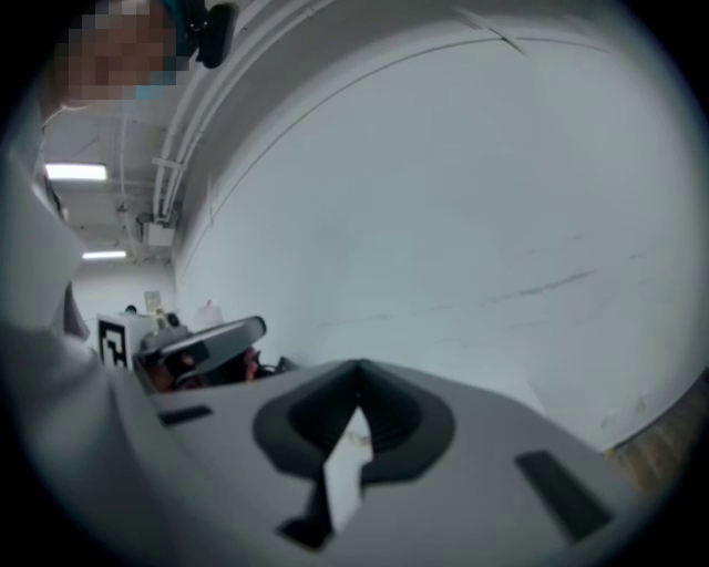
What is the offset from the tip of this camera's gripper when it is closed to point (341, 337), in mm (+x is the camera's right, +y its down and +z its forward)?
(-51, 189, 554)

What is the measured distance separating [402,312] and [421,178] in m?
0.436

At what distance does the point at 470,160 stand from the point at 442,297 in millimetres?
429

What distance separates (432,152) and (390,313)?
55.2 cm

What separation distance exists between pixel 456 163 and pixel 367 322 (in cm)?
60.9

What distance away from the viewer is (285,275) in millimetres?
790

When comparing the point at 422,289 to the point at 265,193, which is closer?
the point at 422,289

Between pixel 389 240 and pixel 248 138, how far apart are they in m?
1.493

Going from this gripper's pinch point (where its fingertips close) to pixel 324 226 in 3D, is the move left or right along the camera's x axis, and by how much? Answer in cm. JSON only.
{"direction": "left", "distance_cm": 12.2}

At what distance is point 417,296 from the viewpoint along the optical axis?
50.6 cm

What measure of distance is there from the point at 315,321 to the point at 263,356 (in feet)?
2.062

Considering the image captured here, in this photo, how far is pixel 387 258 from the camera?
54.1cm

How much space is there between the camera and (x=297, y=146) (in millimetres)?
683

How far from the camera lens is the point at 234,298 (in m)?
1.121

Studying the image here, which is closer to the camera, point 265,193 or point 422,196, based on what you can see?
point 422,196

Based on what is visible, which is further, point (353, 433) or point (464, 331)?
point (353, 433)

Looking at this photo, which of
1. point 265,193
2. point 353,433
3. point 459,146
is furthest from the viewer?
point 265,193

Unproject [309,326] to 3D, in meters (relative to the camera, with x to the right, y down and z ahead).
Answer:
(-0.215, 0.223, 0.744)

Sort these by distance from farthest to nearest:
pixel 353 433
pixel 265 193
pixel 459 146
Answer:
pixel 265 193
pixel 353 433
pixel 459 146

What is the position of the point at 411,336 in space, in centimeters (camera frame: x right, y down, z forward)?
(18.6, 19.3, 52.4)

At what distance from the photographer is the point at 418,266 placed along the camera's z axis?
496mm

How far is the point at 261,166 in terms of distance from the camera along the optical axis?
0.833 meters

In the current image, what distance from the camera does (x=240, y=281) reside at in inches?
40.85

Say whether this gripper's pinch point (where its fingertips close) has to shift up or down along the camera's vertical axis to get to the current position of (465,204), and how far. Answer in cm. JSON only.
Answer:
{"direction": "up", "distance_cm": 26.7}

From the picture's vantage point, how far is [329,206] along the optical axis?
2.059 feet

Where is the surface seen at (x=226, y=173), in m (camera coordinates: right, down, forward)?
(-1.238, -1.007, 1.197)

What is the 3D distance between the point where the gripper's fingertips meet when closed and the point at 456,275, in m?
0.455
